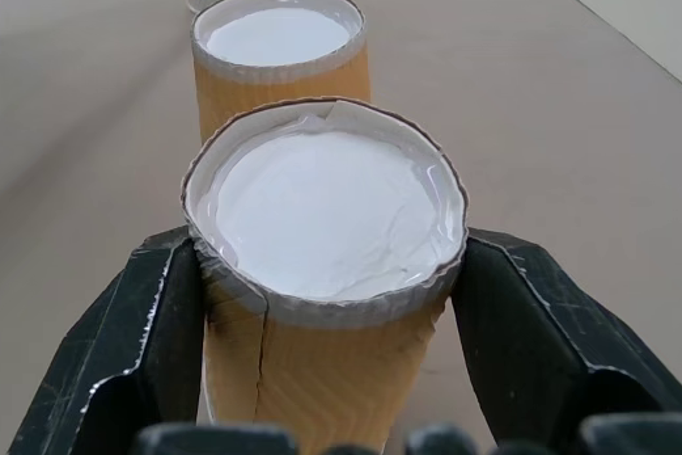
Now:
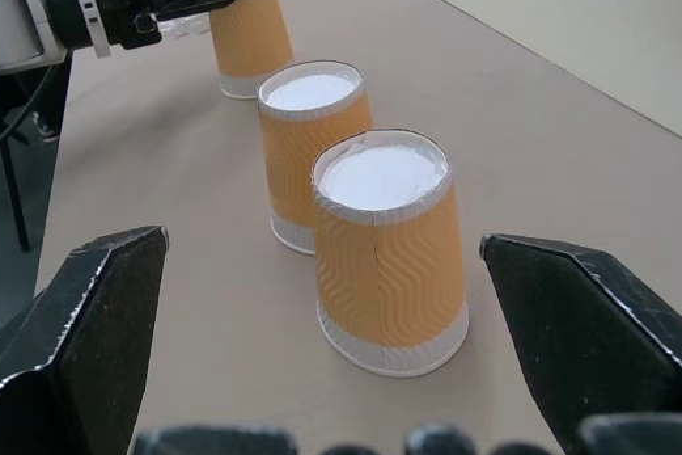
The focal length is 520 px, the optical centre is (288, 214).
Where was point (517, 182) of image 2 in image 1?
[549, 199]
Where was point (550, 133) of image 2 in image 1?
[600, 132]
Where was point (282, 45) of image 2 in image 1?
out of view
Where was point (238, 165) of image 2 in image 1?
[186, 111]
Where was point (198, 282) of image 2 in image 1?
[92, 278]
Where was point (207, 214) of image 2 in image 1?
[129, 175]
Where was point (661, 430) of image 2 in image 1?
on the gripper
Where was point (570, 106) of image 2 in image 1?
[628, 99]
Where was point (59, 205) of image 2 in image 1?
out of view
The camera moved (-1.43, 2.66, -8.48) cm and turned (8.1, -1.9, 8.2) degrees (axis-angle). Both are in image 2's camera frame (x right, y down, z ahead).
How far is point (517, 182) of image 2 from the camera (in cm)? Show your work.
Match in image 1: (549, 199)
Lens distortion: small
Without the rotation = (549, 199) rotated by (-8.1, 1.9, -8.2) degrees = (572, 234)
Parallax in x = 572 − 517 = 55 px
Pixels from centre = 572 − 288 = 284 px
Depth = (focal length × move right − pixels from centre × move ahead) / parallax = (520 × (-1.43) − 284 × (-8.48)) / 55 = (-743.6 − (-2408.32)) / 55 = 1664.72 / 55 = 30.3 cm
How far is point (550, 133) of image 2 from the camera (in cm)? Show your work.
Match in image 1: (600, 132)
Lens distortion: small
Without the rotation = (600, 132) rotated by (-8.1, 1.9, -8.2) degrees = (608, 160)
Parallax in x = 608 − 550 = 58 px
Pixels from centre = 608 − 288 = 320 px
Depth = (focal length × move right − pixels from centre × move ahead) / parallax = (520 × (-1.43) − 320 × (-8.48)) / 58 = (-743.6 − (-2713.6)) / 58 = 1970 / 58 = 34.0 cm
